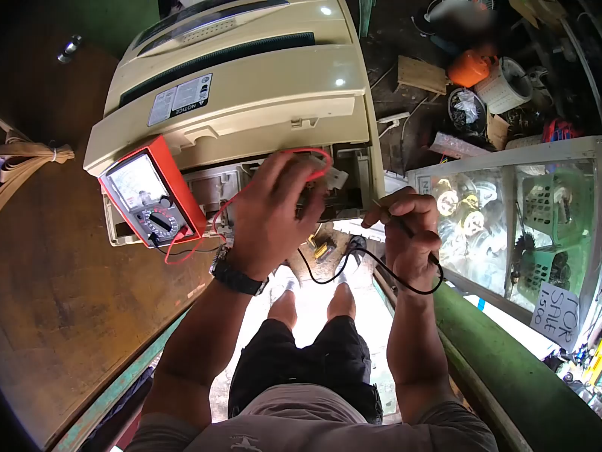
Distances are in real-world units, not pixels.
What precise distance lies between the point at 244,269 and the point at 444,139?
103.6cm

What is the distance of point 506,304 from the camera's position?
0.388 m

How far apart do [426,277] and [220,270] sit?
23.6 centimetres

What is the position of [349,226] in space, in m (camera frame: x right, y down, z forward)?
(0.254, 0.004, 1.196)

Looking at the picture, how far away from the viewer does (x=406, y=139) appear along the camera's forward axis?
1073mm

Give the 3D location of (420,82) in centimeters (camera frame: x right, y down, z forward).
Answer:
(60.2, -73.9, 90.5)

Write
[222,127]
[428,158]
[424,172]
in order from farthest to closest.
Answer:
[428,158]
[424,172]
[222,127]

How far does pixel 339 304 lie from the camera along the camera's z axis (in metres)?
0.897

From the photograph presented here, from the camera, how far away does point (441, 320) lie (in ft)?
1.772

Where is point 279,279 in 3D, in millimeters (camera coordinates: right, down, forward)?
(-117, 286, 1229)

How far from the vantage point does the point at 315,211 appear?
26.9cm

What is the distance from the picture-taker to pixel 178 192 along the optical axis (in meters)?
0.278

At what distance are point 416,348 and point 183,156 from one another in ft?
1.480

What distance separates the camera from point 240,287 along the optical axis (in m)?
0.256

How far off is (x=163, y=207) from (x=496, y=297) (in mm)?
741

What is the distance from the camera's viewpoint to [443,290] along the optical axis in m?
0.725

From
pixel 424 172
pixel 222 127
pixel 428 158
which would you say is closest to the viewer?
pixel 222 127

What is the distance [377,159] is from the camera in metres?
0.290

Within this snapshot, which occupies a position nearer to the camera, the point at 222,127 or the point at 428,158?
the point at 222,127

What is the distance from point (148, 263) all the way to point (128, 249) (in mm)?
98

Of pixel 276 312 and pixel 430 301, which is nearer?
pixel 430 301

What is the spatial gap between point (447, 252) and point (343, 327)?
59.1 cm

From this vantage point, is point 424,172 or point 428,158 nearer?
point 424,172
